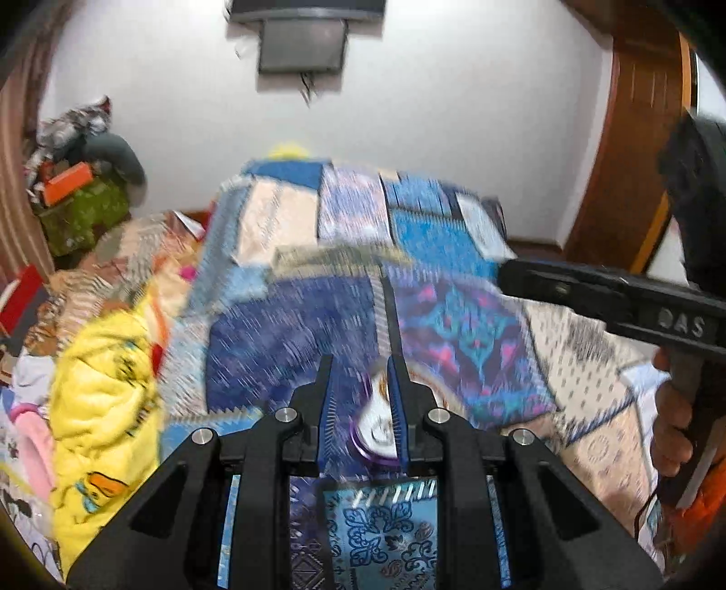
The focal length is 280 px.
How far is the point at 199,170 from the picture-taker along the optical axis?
3.901 ft

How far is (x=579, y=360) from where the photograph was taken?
28.8 centimetres

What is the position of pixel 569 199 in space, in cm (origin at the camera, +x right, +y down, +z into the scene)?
(162.1, -73.5, 167.7)

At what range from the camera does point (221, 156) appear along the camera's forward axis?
117.8 cm

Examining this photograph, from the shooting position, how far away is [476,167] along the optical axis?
1455 millimetres

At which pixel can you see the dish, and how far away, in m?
(377, 425), 0.204 m

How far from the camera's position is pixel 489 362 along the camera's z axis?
29.5 centimetres

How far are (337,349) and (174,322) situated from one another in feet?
0.822

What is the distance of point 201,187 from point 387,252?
1.291 metres

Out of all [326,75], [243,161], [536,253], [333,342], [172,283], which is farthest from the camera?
[536,253]

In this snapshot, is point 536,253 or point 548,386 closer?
point 548,386

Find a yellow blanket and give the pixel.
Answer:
[105, 409]

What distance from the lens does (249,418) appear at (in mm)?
208

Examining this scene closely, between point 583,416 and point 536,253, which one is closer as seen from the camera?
point 583,416

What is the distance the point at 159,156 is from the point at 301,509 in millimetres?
1652

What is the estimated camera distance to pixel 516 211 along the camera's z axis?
1696 millimetres

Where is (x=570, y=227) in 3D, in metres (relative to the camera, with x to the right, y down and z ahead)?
(1.652, -0.523, 1.741)

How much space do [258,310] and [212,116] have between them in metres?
1.319

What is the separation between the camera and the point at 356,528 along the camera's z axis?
147 mm
